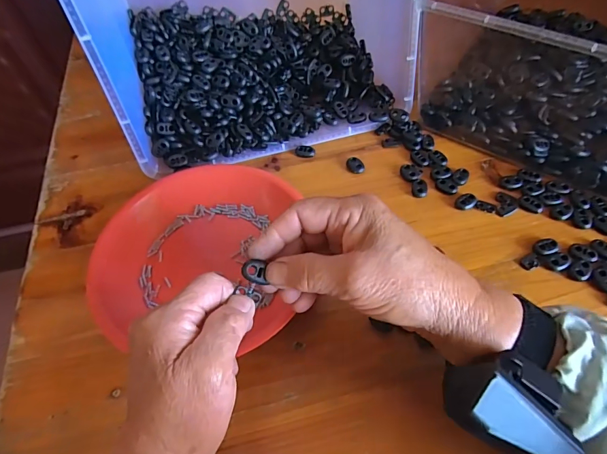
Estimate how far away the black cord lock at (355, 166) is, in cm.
42.5
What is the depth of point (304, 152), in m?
0.44
